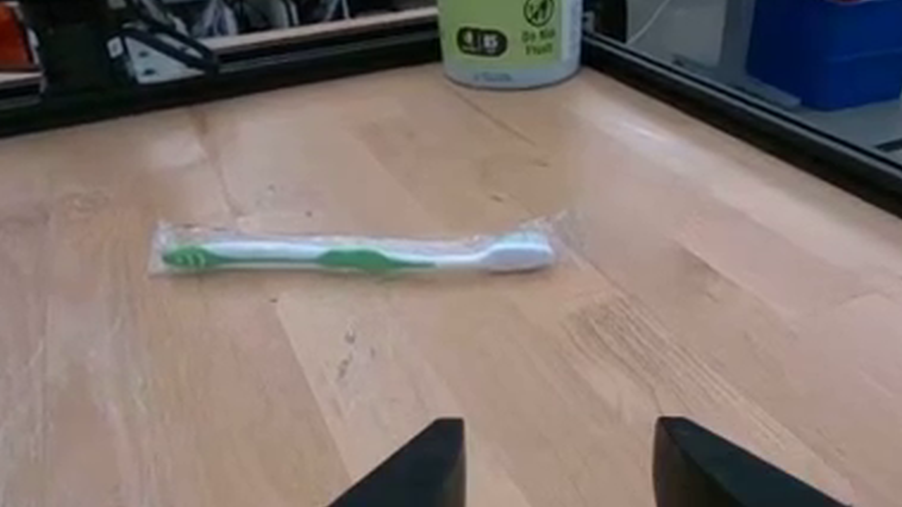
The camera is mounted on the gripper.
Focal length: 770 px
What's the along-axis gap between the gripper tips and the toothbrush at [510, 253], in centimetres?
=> about 24.9cm
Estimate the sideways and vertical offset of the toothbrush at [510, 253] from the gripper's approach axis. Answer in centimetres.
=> 0.1cm to the right and 4.3cm down
